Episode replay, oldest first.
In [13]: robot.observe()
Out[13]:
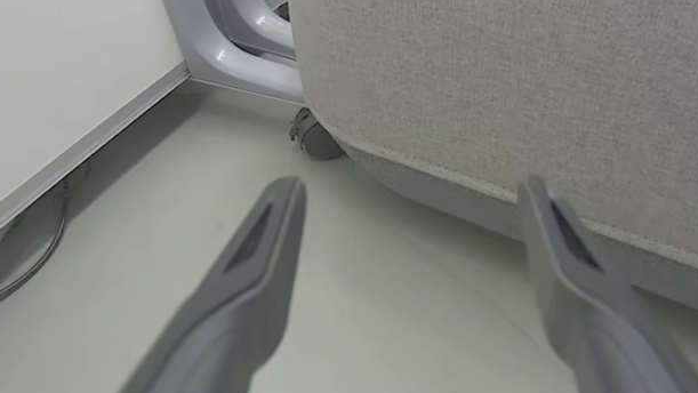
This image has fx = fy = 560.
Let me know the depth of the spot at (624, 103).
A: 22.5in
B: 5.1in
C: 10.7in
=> C
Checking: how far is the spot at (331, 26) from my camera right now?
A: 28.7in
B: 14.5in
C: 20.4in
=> B
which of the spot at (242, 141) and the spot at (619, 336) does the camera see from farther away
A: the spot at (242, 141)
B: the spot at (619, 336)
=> A
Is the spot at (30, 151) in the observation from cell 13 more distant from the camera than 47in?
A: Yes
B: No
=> B
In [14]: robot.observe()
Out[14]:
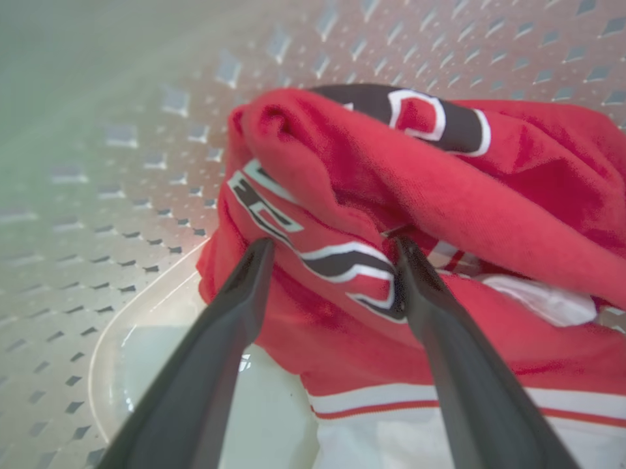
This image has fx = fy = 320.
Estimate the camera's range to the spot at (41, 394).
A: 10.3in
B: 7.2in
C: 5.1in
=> C
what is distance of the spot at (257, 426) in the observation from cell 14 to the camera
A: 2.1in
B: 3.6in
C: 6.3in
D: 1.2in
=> C
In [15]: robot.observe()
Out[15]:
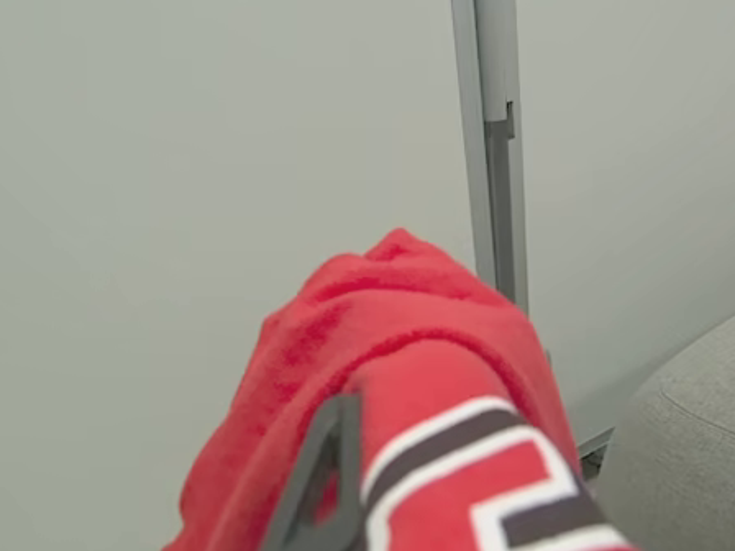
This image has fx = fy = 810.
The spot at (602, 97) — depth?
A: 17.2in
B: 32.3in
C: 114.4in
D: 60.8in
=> B
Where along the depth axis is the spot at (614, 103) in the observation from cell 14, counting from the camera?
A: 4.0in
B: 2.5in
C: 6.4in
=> A
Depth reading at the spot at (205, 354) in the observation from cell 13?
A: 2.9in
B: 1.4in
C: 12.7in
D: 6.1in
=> A
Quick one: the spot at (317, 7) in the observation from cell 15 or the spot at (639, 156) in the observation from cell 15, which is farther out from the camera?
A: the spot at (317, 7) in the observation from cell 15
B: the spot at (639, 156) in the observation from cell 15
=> B
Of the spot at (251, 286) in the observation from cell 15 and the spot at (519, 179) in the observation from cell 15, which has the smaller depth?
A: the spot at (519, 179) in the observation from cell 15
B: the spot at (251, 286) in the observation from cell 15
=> B
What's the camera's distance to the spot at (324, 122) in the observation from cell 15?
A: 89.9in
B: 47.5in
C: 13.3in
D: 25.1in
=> D
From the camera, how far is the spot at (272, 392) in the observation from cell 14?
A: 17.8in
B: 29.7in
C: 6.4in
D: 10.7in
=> C
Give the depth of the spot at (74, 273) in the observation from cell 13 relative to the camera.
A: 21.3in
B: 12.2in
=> A
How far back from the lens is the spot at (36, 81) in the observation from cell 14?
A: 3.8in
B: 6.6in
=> B
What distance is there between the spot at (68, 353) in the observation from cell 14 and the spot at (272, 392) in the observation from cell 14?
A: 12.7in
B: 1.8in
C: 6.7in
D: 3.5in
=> D
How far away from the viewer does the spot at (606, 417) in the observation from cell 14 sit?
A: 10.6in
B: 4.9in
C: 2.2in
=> B
